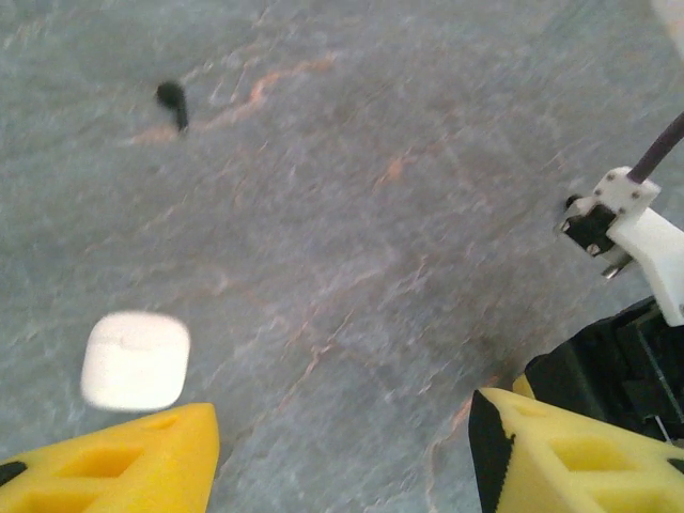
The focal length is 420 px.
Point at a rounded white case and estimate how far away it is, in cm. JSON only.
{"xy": [135, 360], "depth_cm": 19.3}
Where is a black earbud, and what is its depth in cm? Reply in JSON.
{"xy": [173, 102], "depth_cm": 26.1}
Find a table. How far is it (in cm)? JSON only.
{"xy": [428, 214], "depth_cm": 31.7}
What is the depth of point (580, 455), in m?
0.07
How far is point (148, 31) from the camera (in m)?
0.28
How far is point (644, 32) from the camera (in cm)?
57.8
